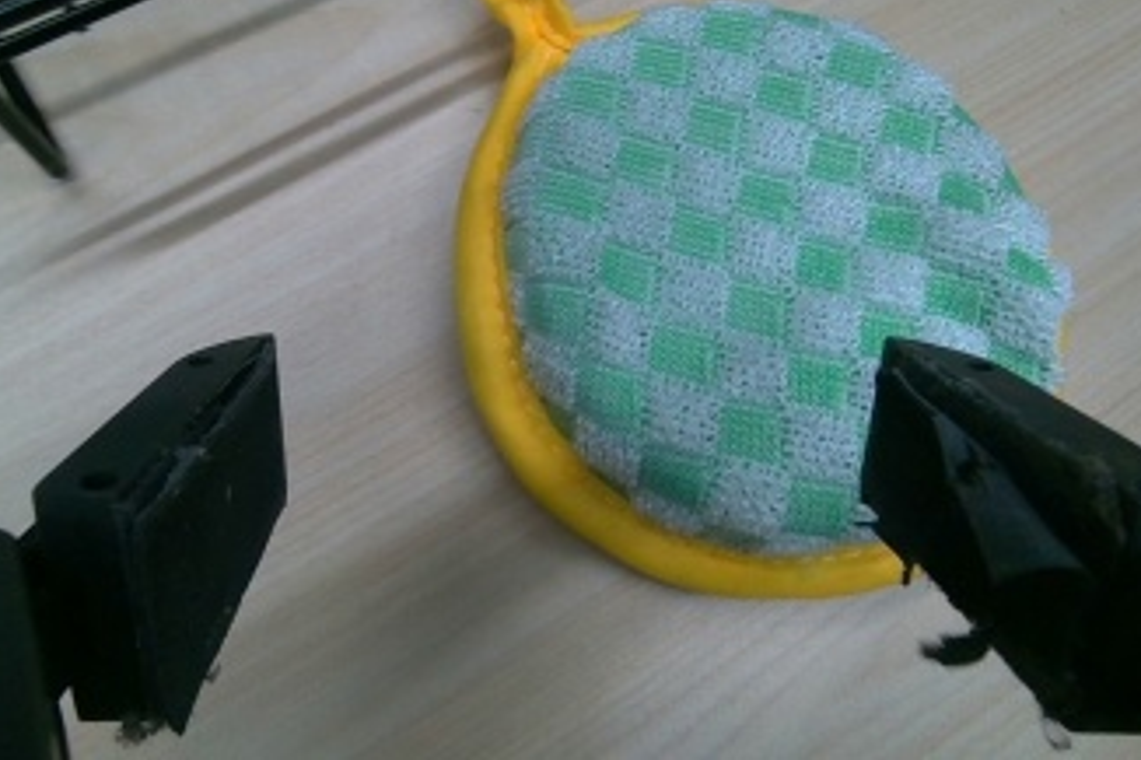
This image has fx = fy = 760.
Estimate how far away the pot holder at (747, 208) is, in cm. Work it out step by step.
True size ≈ 11.3 cm
Edges: (655, 576), (809, 15)
Apparent size = √((809 − 655)² + (576 − 15)²) = 582 px
Depth = focal length × true size ÷ apparent size = 760 × 11.3 ÷ 582 = 14.8 cm
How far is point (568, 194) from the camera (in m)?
0.134
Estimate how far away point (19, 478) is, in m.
0.136
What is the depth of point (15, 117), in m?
0.129
